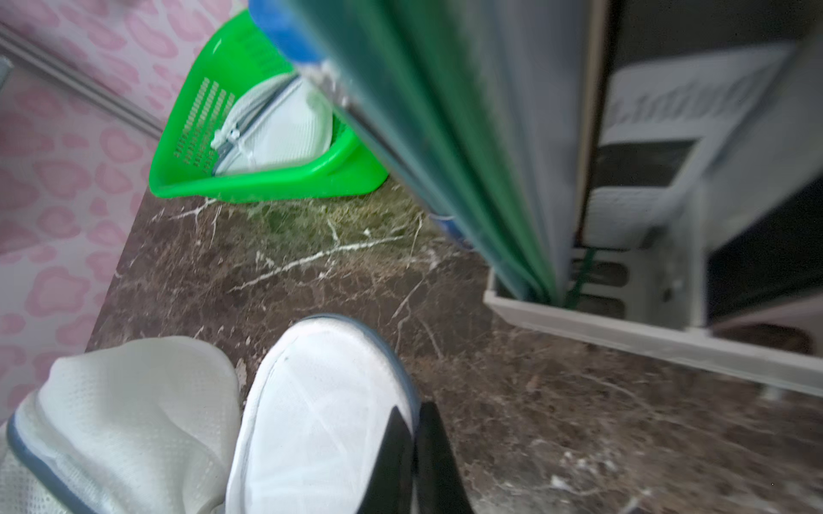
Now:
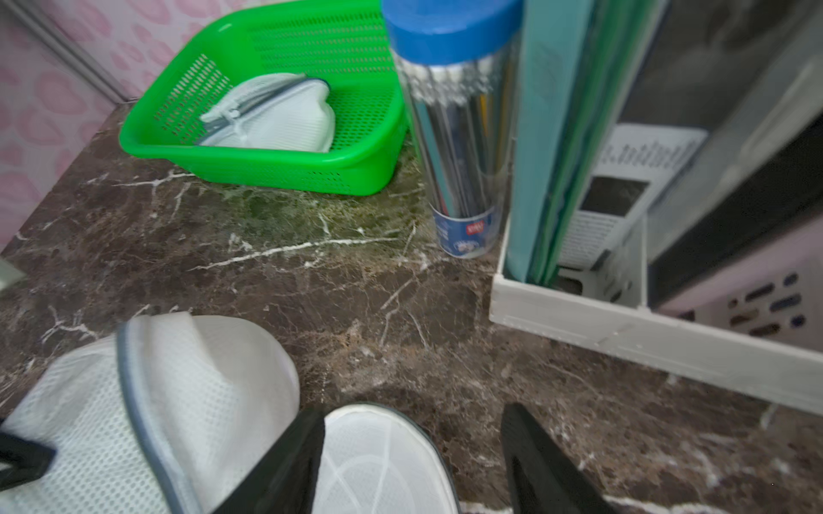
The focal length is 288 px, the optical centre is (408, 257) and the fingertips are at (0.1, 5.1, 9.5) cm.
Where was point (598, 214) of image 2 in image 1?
[627, 188]
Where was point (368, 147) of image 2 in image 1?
[348, 143]
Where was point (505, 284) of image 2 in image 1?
[497, 303]
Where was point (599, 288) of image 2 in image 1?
[651, 274]
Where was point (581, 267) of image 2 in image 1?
[625, 246]
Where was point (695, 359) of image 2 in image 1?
[801, 381]
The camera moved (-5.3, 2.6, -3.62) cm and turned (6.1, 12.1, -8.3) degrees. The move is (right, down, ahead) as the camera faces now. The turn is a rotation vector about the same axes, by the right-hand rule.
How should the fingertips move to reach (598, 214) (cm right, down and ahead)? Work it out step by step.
Match in image 1: (627, 188)
Lens distortion: small
Without the rotation = (627, 188) rotated by (-6.1, -12.1, 8.3) degrees = (546, 250)
Parallax in x = 546 - 598 = -52 px
Pixels from centre = 546 - 408 = 138 px
Depth = (focal length * move right - pixels from centre * move ahead) / parallax = (288 * (-5.3) - 138 * (-3.62)) / (-52) = (-1526.4 - (-499.56)) / (-52) = -1026.84 / (-52) = 19.7 cm
Right of the camera ~ 13.0 cm
Down from the camera ~ -2.8 cm
From the fingertips = (right, down, depth) - fingertips = (13.0, -2.8, 19.7) - (0.1, 5.1, 9.5) = (12.9, -7.9, 10.2) cm
Between the fingers? no
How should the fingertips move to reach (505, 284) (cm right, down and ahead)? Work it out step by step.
Match in image 1: (497, 303)
Lens distortion: small
Without the rotation = (497, 303) rotated by (-6.1, -12.1, 8.3) degrees = (426, 341)
Parallax in x = 426 - 505 = -79 px
Pixels from centre = 426 - 408 = 18 px
Depth = (focal length * move right - pixels from centre * move ahead) / parallax = (288 * (-5.3) - 18 * (-3.62)) / (-79) = (-1526.4 - (-65.16)) / (-79) = -1461.24 / (-79) = 18.5 cm
Right of the camera ~ 6.3 cm
Down from the camera ~ 1.6 cm
From the fingertips = (right, down, depth) - fingertips = (6.3, 1.6, 18.5) - (0.1, 5.1, 9.5) = (6.2, -3.5, 9.0) cm
Between the fingers? no
